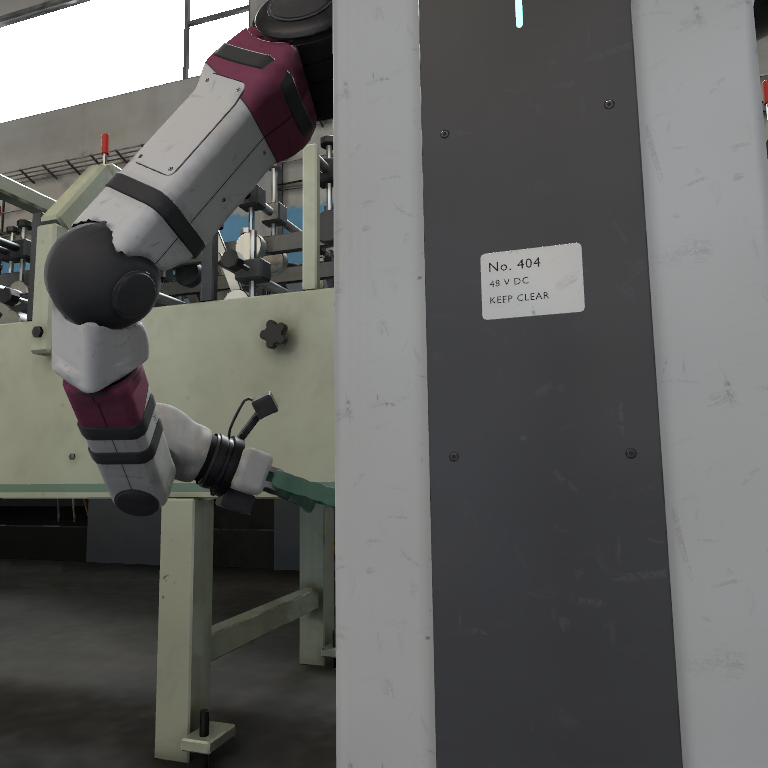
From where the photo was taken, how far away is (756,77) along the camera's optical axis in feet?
0.928

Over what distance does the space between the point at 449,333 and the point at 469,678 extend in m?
0.156

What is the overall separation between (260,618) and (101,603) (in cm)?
137.7

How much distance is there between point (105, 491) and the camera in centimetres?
122.8

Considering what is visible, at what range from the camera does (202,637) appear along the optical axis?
1.153 metres

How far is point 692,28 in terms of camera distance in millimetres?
293

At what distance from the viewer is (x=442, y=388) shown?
308mm

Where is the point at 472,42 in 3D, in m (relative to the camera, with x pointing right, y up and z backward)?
(0.044, 0.169, -0.324)

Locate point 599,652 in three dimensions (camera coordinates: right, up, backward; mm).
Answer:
(90, -112, -273)

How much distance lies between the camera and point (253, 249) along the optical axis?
1.261 metres

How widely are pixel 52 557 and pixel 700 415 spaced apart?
3.868 m

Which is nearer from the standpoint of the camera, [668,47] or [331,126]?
[668,47]

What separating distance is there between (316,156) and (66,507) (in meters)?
3.409

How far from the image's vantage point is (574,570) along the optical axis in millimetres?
280

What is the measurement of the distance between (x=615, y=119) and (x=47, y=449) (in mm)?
1277

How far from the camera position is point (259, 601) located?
243.9cm

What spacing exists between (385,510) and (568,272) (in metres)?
0.140

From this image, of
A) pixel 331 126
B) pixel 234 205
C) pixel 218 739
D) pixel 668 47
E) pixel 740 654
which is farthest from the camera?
pixel 331 126

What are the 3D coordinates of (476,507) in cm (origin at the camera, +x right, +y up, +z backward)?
(4.2, -5.6, -29.7)

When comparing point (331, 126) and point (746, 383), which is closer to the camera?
point (746, 383)

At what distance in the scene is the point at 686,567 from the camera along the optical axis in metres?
0.268

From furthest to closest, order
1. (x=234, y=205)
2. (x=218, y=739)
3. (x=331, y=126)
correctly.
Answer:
(x=331, y=126), (x=218, y=739), (x=234, y=205)

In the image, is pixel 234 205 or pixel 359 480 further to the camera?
pixel 234 205
